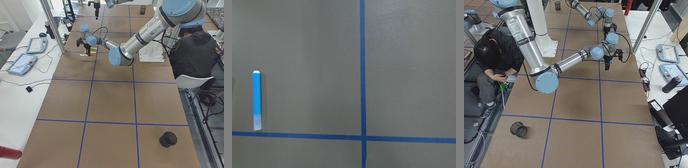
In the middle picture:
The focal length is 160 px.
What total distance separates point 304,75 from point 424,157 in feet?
0.968

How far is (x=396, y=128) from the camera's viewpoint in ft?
1.059

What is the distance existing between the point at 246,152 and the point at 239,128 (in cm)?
5.7

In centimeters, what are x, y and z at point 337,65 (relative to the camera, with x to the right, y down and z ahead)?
(-1.5, -4.0, 34.8)

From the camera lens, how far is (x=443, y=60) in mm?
315

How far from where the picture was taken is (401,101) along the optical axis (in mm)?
324

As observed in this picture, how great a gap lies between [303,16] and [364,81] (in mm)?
202

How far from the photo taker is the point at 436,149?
12.17 inches

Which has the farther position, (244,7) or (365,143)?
(244,7)

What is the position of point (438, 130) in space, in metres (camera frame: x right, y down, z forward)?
(0.182, 0.091, 0.310)

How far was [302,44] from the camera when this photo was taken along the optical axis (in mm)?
363

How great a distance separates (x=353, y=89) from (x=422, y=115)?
0.472 feet

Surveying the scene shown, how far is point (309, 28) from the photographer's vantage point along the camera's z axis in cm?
36.2

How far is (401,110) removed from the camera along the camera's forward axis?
1.059ft

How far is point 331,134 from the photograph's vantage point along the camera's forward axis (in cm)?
34.3

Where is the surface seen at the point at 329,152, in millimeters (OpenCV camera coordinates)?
(-31, 147, 342)

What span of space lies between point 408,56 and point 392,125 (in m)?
0.144

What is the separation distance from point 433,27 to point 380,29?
0.336 ft

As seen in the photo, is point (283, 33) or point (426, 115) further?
point (283, 33)

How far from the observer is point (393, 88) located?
0.327 m

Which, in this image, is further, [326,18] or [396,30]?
[326,18]
